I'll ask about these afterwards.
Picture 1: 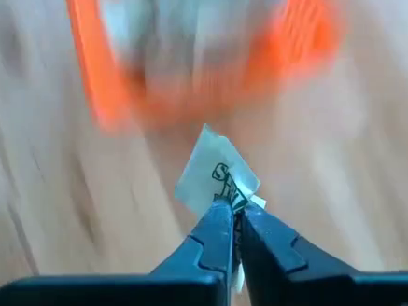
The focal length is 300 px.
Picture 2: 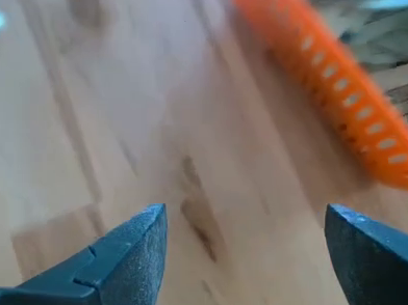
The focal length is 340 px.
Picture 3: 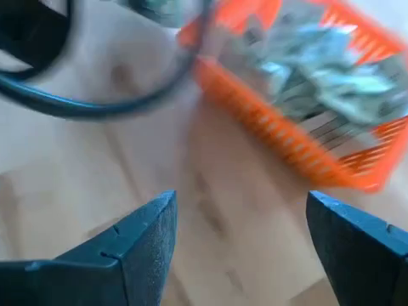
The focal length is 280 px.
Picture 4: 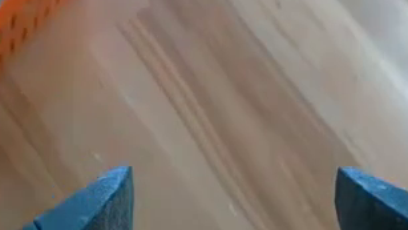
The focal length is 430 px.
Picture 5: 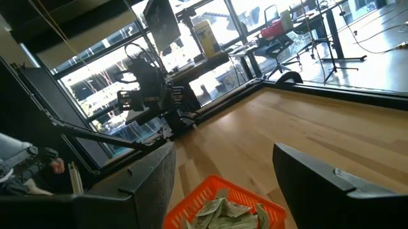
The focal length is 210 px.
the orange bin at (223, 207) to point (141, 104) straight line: 15.2 inches
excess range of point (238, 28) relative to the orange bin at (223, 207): 112.9 inches
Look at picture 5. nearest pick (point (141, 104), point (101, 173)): Point (141, 104)
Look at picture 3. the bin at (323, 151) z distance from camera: 6.2 inches
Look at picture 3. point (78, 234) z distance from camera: 7.3 inches
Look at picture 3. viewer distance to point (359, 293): 2.8 inches
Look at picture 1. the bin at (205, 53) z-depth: 7.5 inches
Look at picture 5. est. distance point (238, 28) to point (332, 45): 51.6 inches
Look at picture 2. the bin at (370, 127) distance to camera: 5.0 inches
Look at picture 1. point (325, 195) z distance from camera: 6.8 inches
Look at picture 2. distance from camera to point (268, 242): 6.1 inches
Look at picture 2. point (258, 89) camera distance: 6.7 inches
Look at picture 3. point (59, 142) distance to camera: 8.2 inches
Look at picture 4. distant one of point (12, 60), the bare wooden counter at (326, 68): The bare wooden counter at (326, 68)
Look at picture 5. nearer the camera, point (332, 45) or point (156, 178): Point (156, 178)
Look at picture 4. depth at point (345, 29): 9.5 inches
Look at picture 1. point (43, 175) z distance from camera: 7.6 inches
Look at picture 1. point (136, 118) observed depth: 7.6 inches
